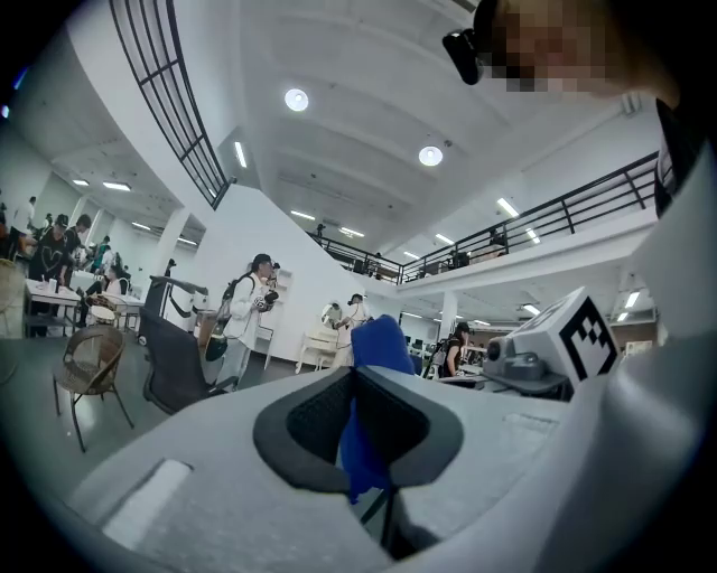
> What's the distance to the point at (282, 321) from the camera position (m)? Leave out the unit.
3.294
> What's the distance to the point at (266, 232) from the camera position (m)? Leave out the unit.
3.458
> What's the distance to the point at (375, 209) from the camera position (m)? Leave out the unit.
6.888
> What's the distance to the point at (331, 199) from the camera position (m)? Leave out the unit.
6.804
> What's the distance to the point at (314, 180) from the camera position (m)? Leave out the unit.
5.926
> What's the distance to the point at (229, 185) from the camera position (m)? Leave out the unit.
3.375
